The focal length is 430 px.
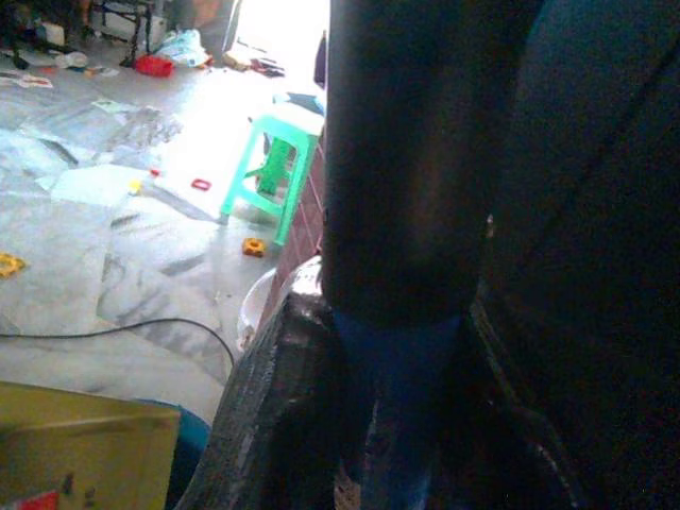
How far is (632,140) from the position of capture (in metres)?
0.430

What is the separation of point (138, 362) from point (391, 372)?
1043 millimetres

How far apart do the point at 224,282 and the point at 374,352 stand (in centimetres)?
126.2

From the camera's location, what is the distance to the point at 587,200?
46.7 centimetres

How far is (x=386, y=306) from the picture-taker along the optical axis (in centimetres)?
6.1

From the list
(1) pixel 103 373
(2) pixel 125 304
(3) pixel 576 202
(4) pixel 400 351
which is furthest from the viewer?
(2) pixel 125 304

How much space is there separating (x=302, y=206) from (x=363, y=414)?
632mm

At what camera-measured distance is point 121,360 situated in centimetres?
96.6

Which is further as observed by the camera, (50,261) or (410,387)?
(50,261)

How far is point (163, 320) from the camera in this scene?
109.4cm

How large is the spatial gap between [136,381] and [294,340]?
101.2cm

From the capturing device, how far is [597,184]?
0.457 meters

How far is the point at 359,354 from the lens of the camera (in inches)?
2.56

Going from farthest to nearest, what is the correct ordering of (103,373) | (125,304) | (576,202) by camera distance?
(125,304) > (103,373) > (576,202)

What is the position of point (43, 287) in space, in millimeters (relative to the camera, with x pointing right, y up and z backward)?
(-723, -88, -1061)

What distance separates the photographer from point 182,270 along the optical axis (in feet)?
4.145

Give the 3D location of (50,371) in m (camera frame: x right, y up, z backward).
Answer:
(-0.595, -0.248, -0.897)

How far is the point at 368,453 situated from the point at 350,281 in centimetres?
3.1

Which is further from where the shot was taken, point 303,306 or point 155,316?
point 155,316

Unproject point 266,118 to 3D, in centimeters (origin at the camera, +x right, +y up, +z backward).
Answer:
(-23.2, 42.7, -139.0)

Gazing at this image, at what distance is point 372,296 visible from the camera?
61mm

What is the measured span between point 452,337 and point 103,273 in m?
1.270
